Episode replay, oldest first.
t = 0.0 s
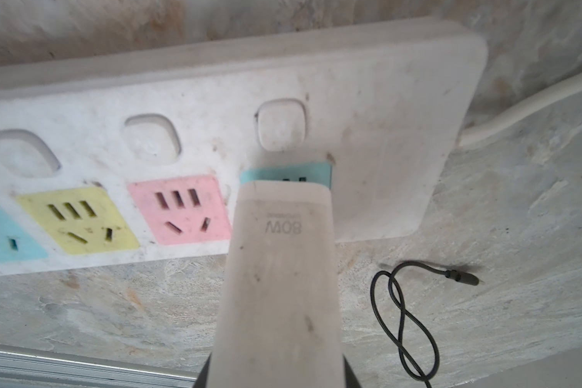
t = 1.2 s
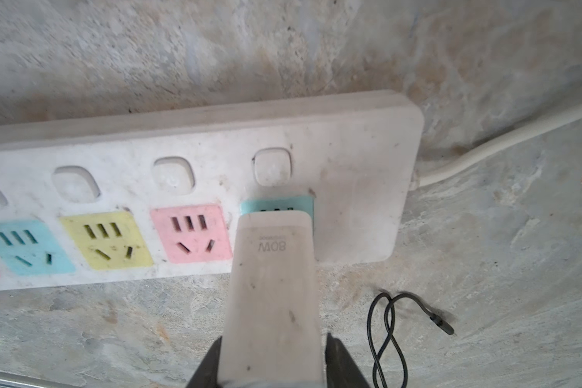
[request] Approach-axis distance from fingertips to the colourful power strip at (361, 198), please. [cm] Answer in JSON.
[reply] {"result_cm": 4.5}
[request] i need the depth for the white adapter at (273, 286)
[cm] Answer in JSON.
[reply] {"result_cm": 8.5}
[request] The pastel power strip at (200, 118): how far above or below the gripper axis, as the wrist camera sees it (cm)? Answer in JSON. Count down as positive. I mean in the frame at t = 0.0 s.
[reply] {"down_cm": -7.3}
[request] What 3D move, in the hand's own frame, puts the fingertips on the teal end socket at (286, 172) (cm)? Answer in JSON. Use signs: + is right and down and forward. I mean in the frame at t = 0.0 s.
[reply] {"right_cm": 0.2, "down_cm": -5.2, "forward_cm": 3.3}
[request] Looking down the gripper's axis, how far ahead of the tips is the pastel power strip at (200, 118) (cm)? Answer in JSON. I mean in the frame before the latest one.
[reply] {"result_cm": 2.6}
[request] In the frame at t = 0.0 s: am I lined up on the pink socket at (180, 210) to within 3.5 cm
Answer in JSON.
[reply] {"result": false}
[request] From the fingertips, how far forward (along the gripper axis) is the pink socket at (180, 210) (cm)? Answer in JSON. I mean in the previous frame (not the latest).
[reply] {"result_cm": 3.8}
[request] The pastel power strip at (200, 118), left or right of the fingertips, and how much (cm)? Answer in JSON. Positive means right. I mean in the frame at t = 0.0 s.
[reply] {"right_cm": -2.7}
